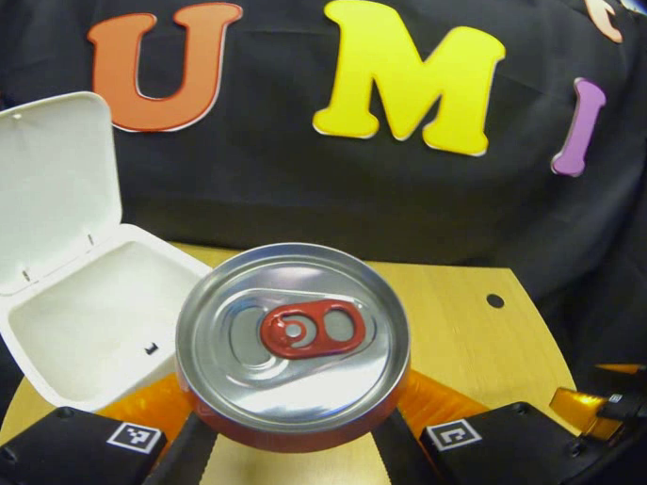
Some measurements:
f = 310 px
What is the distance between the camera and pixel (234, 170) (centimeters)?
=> 51.8 cm
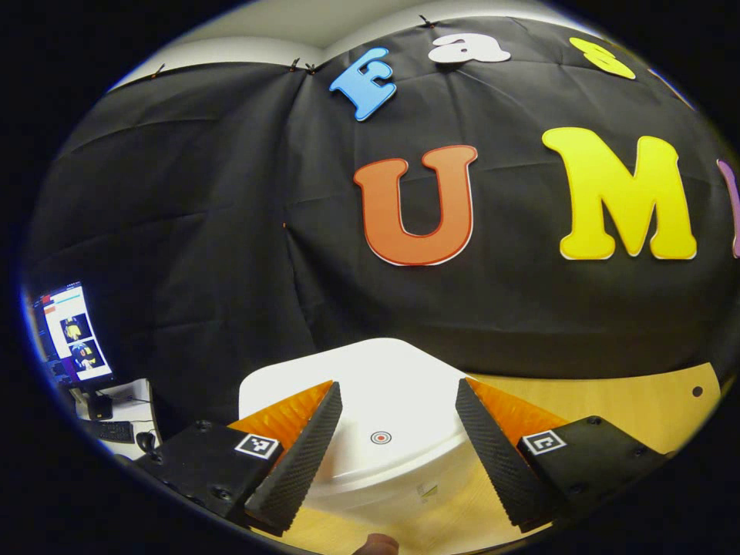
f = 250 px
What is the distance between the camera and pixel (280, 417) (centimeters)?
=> 10.0 cm
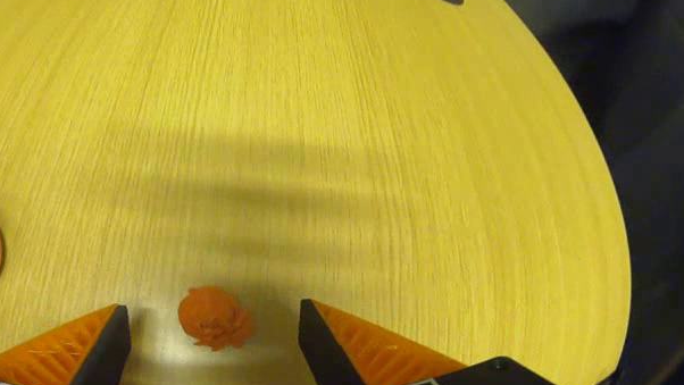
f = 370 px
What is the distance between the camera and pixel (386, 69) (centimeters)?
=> 28.2 cm
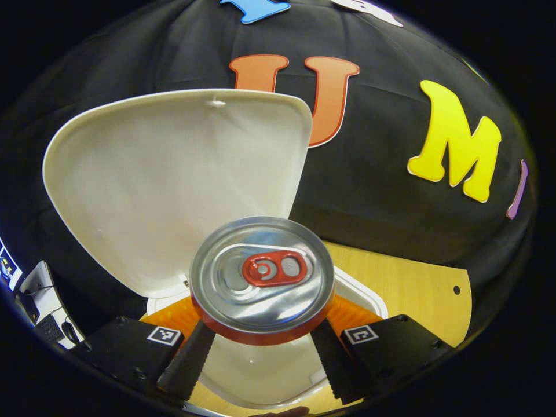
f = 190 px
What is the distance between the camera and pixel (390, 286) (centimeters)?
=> 42.8 cm
